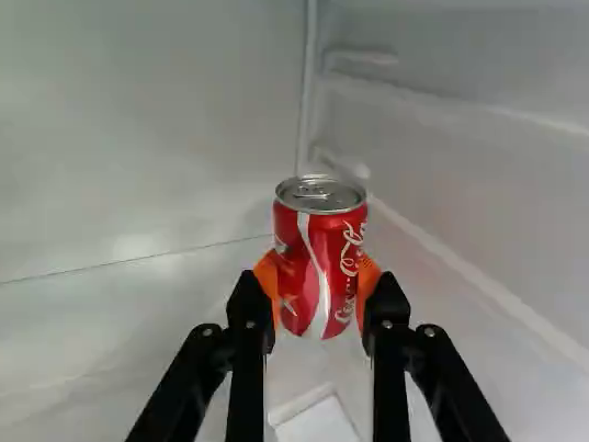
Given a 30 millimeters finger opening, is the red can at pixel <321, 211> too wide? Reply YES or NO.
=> YES
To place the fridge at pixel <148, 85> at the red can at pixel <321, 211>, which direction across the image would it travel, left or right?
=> right
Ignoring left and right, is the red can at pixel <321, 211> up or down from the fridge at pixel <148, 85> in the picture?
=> down
